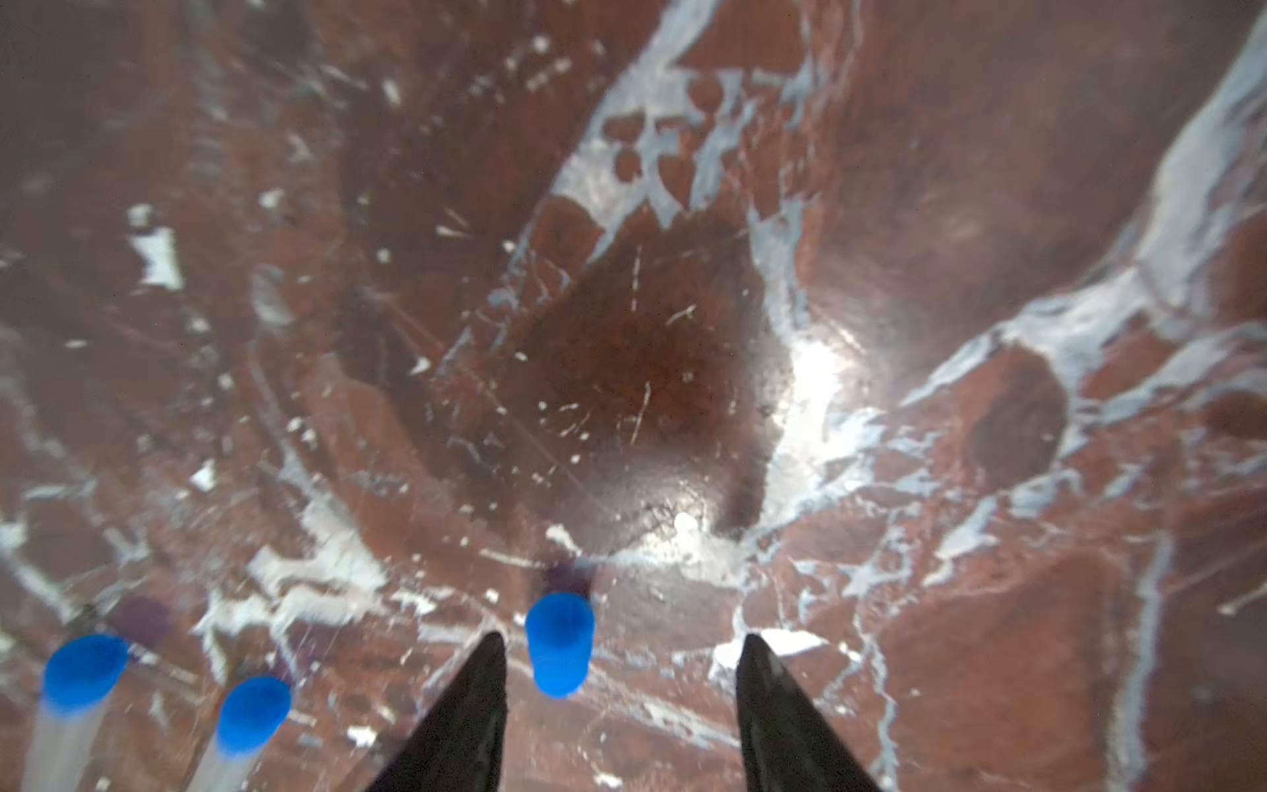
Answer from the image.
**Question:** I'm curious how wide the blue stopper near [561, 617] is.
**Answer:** roughly 1.5 centimetres

